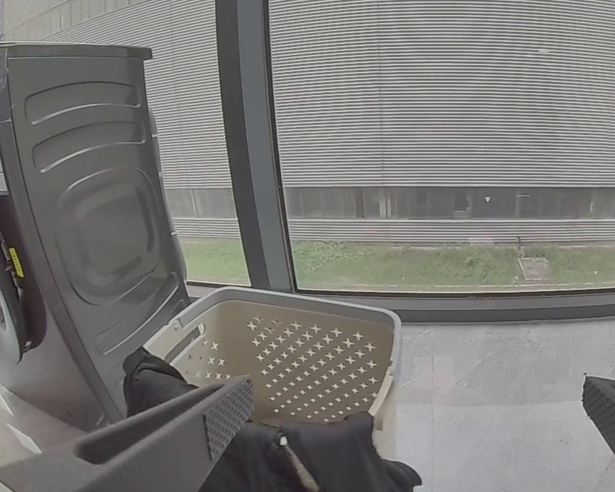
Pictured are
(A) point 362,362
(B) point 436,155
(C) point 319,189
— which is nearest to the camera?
(A) point 362,362

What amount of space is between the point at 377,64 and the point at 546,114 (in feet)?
1.592

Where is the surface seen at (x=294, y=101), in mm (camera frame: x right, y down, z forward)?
(-50, -403, 963)

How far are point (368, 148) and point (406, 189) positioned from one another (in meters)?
0.159

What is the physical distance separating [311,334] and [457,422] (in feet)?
1.288

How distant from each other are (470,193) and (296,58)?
62.2 cm

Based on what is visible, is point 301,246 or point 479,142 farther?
point 301,246

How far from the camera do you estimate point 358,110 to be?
91.8 cm

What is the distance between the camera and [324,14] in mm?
835

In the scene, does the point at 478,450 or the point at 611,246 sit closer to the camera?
the point at 478,450

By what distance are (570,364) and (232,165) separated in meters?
1.035

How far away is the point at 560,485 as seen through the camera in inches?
19.21

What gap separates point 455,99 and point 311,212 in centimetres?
53.7

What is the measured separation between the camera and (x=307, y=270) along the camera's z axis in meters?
1.183

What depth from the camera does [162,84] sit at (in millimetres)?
1066

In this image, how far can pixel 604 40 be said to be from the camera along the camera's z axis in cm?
61.0

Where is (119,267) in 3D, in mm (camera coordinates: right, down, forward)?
(-404, 50, 754)

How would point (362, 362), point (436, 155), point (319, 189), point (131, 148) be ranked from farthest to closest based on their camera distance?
1. point (319, 189)
2. point (436, 155)
3. point (131, 148)
4. point (362, 362)

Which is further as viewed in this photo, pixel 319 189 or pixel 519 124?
pixel 319 189

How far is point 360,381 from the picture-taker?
0.636 meters

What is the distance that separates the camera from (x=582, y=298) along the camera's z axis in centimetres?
89.2

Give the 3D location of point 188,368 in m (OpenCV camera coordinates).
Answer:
(-0.213, 0.213, 0.621)

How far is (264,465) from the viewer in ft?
1.333
